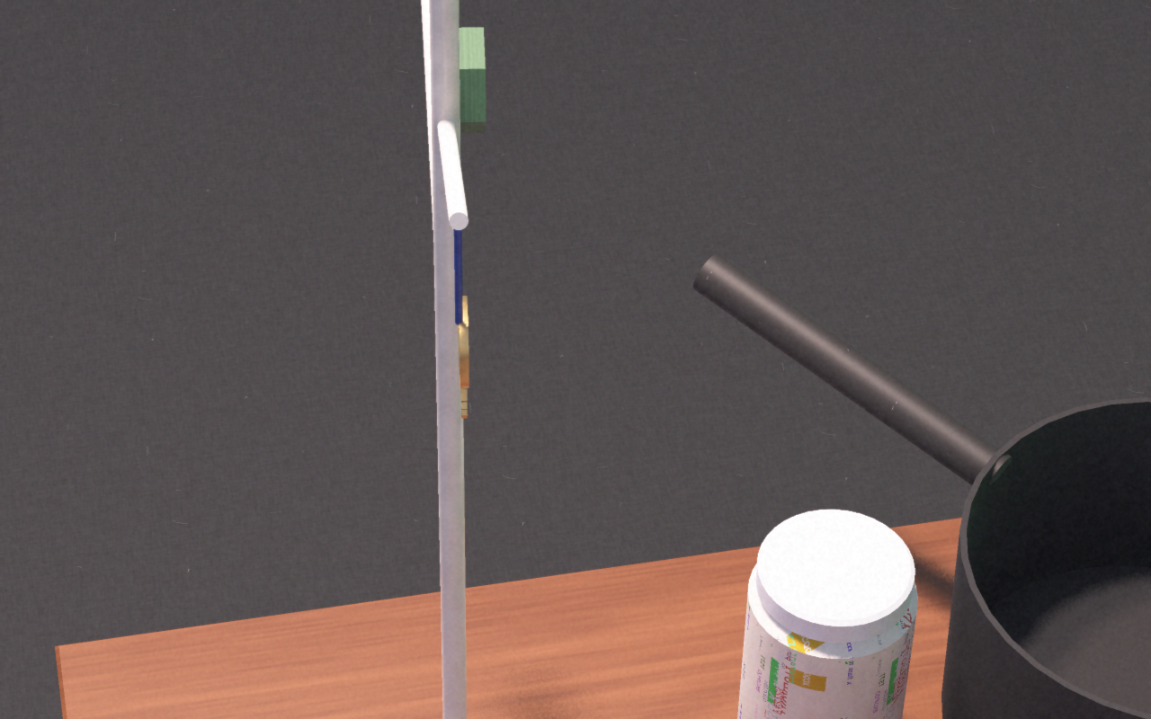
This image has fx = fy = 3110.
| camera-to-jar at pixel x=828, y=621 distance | 1.34 m |
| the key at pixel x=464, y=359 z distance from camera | 1.04 m |
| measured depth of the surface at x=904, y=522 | 2.54 m |
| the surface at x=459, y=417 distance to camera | 1.21 m |
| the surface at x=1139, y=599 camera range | 1.52 m |
